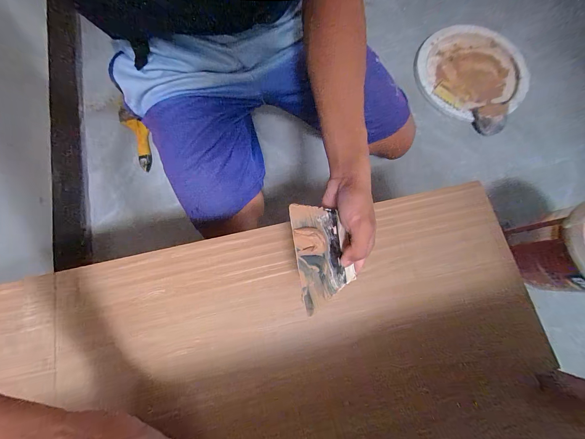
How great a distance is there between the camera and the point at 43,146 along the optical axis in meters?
0.570

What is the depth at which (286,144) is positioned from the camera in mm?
680

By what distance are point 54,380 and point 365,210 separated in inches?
16.32

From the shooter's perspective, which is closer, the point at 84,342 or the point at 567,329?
the point at 84,342

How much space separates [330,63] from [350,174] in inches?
5.90

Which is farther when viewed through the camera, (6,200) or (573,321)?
(573,321)

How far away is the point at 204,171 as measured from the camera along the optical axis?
46.0cm

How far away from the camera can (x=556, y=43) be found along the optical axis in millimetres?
767

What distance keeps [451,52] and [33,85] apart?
1026 millimetres

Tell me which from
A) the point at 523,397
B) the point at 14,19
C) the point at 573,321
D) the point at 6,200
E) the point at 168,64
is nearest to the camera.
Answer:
the point at 523,397

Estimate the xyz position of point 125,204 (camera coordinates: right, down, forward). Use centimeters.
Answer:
(-41.9, -3.7, 65.3)

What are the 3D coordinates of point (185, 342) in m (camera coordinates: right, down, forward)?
(-0.135, 0.155, 0.329)

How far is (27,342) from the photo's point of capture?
32.3cm

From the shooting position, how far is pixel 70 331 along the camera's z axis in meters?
0.327

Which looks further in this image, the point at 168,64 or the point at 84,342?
the point at 168,64

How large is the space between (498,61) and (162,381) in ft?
3.455

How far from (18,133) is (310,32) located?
1.999 feet

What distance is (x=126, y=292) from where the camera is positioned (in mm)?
338

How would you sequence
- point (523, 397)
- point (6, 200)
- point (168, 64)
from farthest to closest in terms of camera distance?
1. point (6, 200)
2. point (168, 64)
3. point (523, 397)

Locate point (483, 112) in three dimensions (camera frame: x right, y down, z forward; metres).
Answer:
(0.493, -0.277, 0.673)

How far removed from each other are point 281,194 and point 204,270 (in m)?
0.373

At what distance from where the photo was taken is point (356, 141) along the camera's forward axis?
31.9 cm

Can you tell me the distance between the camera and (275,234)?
35.3cm
